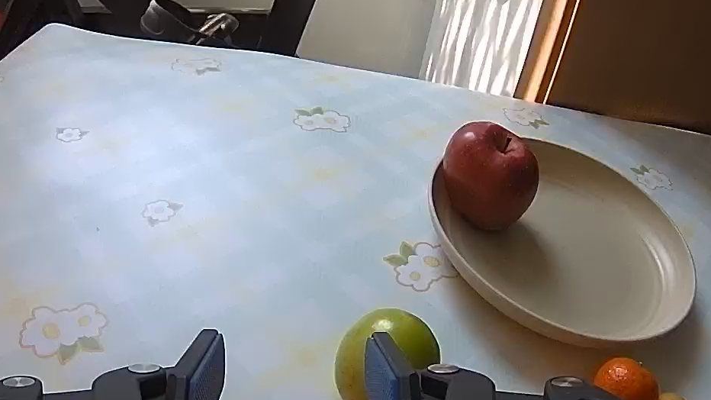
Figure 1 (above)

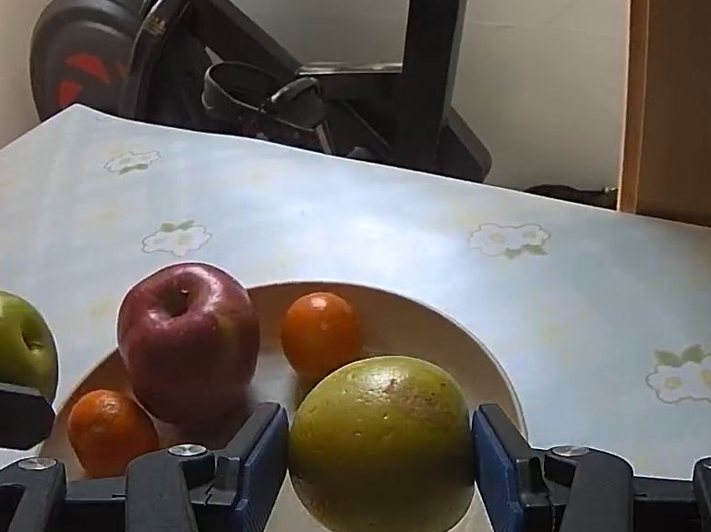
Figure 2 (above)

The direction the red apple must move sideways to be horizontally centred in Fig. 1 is left.
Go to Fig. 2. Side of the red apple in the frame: left.
